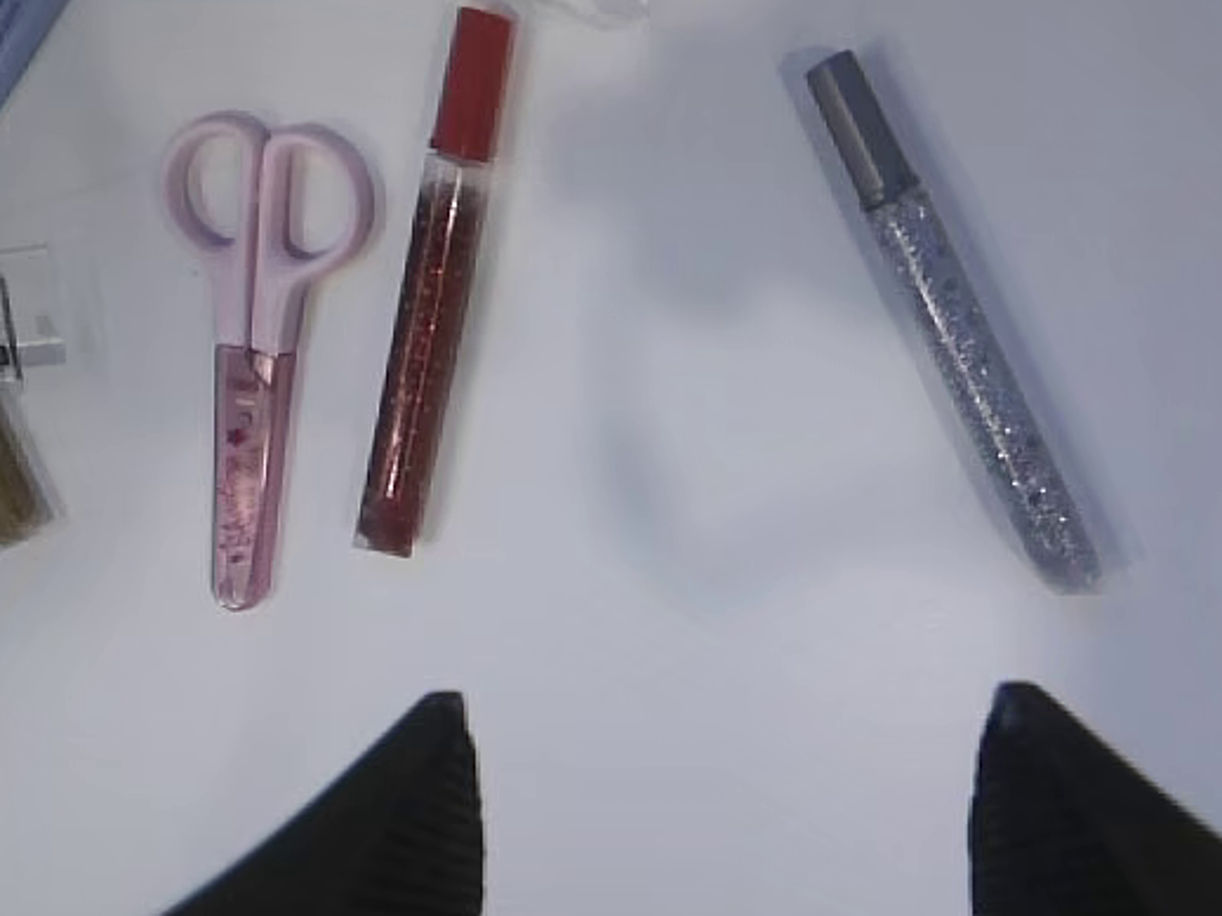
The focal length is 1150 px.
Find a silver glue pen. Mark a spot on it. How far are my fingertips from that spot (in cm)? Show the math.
Where the fingertips would meet: pixel (718, 720), depth ≈ 12.1 cm
Silver glue pen: pixel (999, 422), depth ≈ 25.3 cm
Forward = object depth - fingertip depth = 25.3 - 12.1 = 13.2 cm
Right of the fingertips ≈ 6.0 cm
Down from the fingertips ≈ -3.7 cm
Distance = √(forward² + right² + down²) = √(13.2² + 6.0² + (-3.7)²) = 15.0 cm
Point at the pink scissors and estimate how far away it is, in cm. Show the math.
Position in the image: (262, 276)
Edges: (269, 133), (269, 585)
Size in pixels = 585 - 133 = 452 px
Real size ≈ 11.4 cm
Distance = focal length × real size / size in pixels = 1150 × 11.4 / 452 = 29.0 cm
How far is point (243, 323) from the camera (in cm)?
28.7
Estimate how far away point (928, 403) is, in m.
0.266
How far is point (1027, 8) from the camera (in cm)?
24.8
